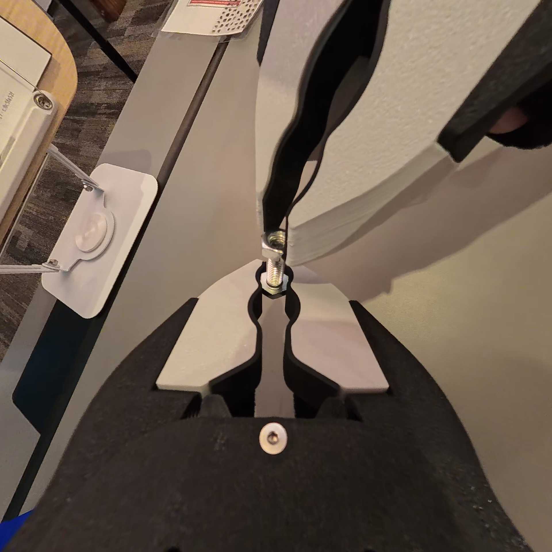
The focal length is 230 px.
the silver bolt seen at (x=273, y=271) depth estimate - 106 millimetres.
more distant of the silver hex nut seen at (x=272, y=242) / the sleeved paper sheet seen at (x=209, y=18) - The sleeved paper sheet.
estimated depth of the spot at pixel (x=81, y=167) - 1740 millimetres.
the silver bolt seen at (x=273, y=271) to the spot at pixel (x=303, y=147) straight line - 51 millimetres.
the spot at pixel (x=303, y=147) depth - 79 millimetres.
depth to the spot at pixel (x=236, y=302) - 94 millimetres.
